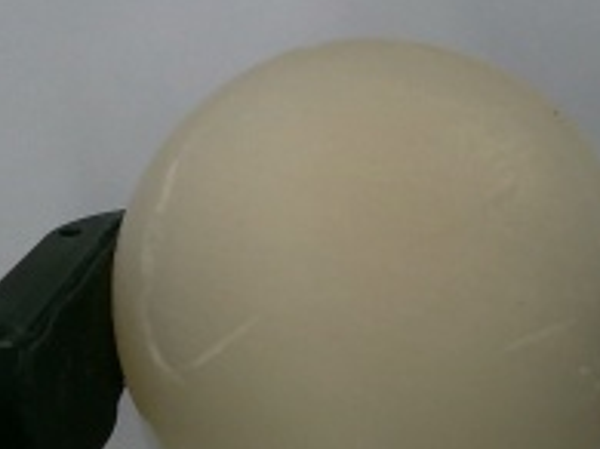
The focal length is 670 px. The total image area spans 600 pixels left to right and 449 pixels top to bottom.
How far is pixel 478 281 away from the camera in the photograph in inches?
2.60

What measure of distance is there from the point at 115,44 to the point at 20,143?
0.025 m

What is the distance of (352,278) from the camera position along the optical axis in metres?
0.067

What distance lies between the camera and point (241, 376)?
0.066m

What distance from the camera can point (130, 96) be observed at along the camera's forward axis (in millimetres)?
118

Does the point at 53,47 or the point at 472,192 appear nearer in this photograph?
the point at 472,192

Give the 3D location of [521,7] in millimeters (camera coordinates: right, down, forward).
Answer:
(40, -39, 120)

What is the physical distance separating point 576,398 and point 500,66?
69mm

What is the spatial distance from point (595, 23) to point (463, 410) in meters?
0.086

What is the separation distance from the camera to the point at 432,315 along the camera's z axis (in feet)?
0.215

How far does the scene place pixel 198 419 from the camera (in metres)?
0.068

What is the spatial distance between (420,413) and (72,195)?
7.6cm

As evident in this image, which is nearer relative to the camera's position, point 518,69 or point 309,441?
point 309,441

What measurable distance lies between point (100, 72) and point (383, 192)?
0.072 metres

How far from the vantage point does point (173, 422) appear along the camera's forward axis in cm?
6.9

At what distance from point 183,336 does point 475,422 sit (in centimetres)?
3.0

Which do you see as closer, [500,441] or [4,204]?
[500,441]

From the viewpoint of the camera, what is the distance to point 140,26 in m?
0.121

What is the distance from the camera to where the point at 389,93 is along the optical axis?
2.97 inches

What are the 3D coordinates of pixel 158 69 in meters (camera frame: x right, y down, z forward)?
(-0.026, -0.028, 0.119)

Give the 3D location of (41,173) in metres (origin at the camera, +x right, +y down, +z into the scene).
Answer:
(-0.045, -0.009, 0.116)
